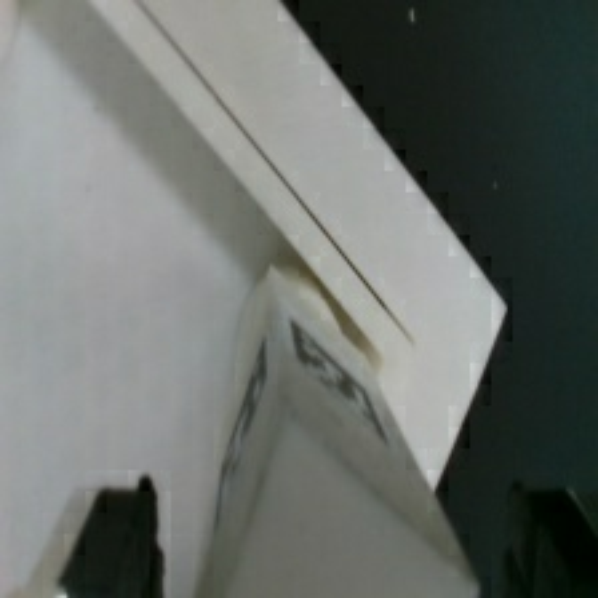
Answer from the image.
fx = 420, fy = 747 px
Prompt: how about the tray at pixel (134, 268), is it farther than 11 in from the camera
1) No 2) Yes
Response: 1

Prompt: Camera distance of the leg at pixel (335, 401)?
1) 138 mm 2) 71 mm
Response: 2

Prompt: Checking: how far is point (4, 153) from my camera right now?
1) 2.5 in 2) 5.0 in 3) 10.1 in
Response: 2

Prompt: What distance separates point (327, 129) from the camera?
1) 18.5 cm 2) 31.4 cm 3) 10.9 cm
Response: 3

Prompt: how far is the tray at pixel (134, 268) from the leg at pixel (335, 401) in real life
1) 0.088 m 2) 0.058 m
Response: 1

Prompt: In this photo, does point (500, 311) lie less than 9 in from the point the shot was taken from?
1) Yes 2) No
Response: 1

